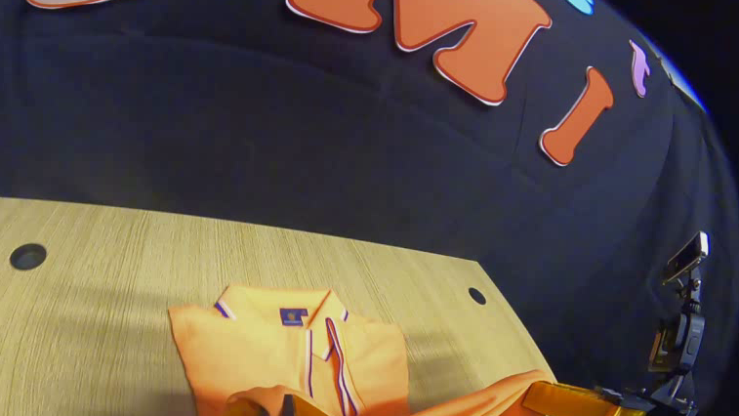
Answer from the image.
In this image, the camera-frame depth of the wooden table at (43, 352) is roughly 147 mm.
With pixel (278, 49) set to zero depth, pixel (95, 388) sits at -162 mm.
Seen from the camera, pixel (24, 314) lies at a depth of 162 mm.
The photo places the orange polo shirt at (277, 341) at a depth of 318 mm.
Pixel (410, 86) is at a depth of 410 mm.
